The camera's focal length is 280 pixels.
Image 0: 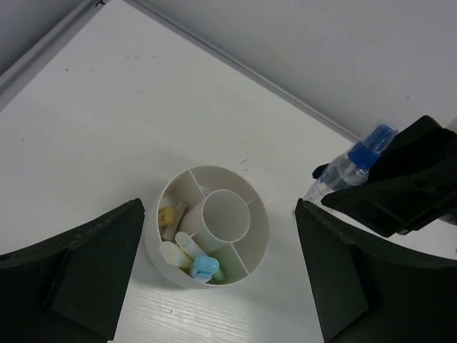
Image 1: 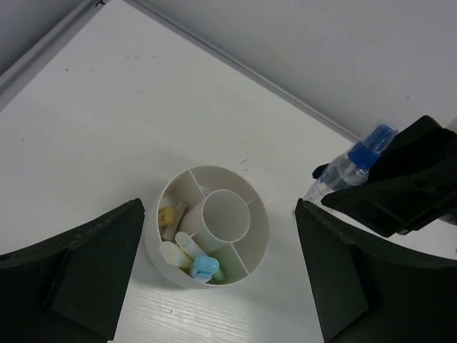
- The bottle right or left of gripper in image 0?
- right
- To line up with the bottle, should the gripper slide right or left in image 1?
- right
